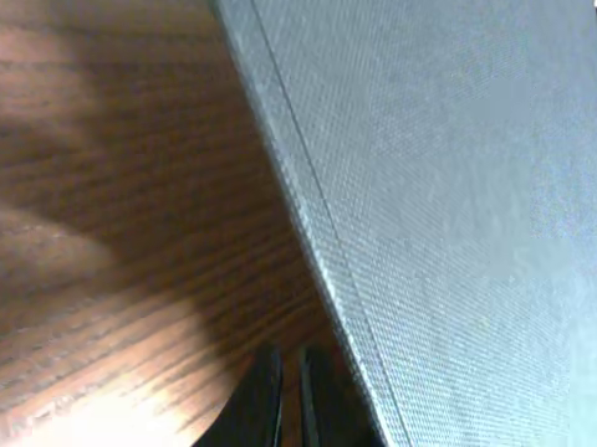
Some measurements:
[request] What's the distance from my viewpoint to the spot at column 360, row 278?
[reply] about 6.6cm
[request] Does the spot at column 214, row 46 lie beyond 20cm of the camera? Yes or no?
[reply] no
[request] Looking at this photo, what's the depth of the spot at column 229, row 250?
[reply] about 15.1cm
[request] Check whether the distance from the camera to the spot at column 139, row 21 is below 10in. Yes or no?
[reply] yes
